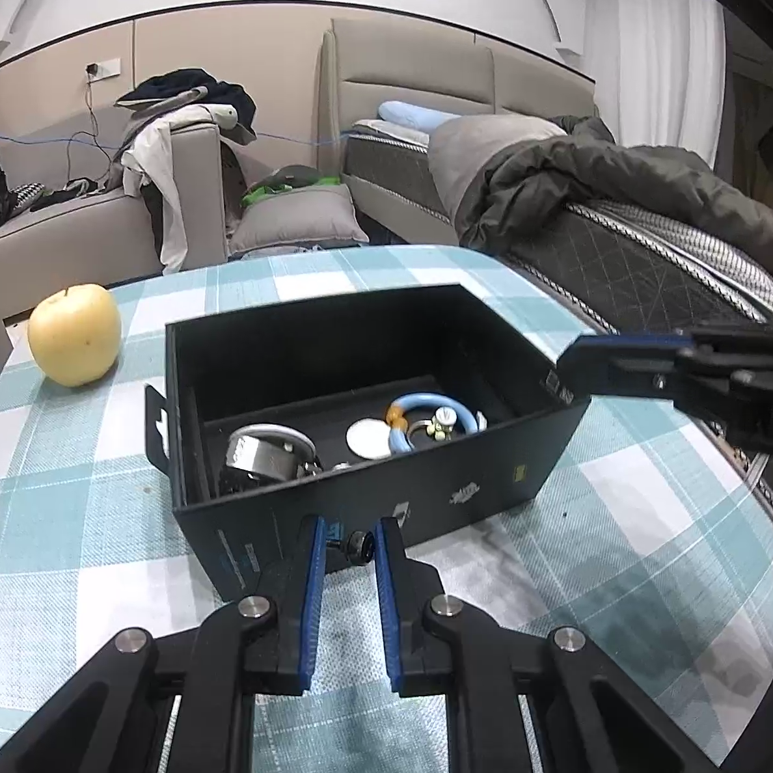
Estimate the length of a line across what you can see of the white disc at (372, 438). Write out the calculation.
Physical span: about 2.4 cm
Endpoints: (346, 438), (388, 438)
Span in pixels = 388 - 346 = 42 px
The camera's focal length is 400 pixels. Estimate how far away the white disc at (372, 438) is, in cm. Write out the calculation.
Distance = focal length * physical span / span in pixels = 400 * 2.4 / 42 = 22.9 cm
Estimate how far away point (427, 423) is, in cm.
23.8
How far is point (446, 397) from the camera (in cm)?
26.4
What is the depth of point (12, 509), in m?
0.177
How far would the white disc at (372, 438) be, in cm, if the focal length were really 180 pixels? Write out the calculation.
Distance = focal length * physical span / span in pixels = 180 * 2.4 / 42 = 10.3 cm
